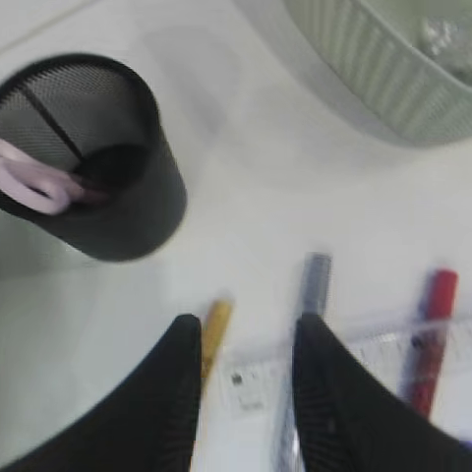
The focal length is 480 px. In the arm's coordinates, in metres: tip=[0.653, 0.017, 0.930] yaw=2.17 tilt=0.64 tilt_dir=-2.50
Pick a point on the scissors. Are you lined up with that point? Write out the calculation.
Scissors: at (38, 186)
Spot straight below the gripper: (253, 350)
Gap right in the picture ≈ -0.088 m
Gap up in the picture ≈ 0.065 m
Picture right, in the arm's axes = (cos(yaw), sin(yaw)) = (cos(2.17), sin(2.17)) = (-0.564, 0.826)
Picture up, in the arm's axes = (-sin(yaw), cos(yaw)) = (-0.826, -0.564)
Move = gap right × picture right + gap up × picture up = -0.088 × (-0.564, 0.826) + 0.065 × (-0.826, -0.564) = (-0.004, -0.109) m
Goal = tip + move = (0.653, 0.017) + (-0.004, -0.109) = (0.649, -0.092) m
Distance to move = √((-0.004)² + (-0.109)²) = 0.109 m
Lined up (within 0.02 m)? 0.109 ≥ 0.02, so no
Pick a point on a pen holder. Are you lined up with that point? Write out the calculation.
Pen holder: at (80, 112)
Spot straight below the gripper: (253, 350)
Gap right in the picture ≈ -0.089 m
Gap up in the picture ≈ 0.119 m
Picture right, in the arm's axes = (cos(yaw), sin(yaw)) = (cos(2.17), sin(2.17)) = (-0.564, 0.826)
Picture up, in the arm's axes = (-sin(yaw), cos(yaw)) = (-0.826, -0.564)
Move = gap right × picture right + gap up × picture up = -0.089 × (-0.564, 0.826) + 0.119 × (-0.826, -0.564) = (-0.048, -0.141) m
Goal = tip + move = (0.653, 0.017) + (-0.048, -0.141) = (0.605, -0.124) m
Distance to move = √((-0.048)² + (-0.141)²) = 0.149 m
Lined up (within 0.02 m)? 0.149 ≥ 0.02, so no
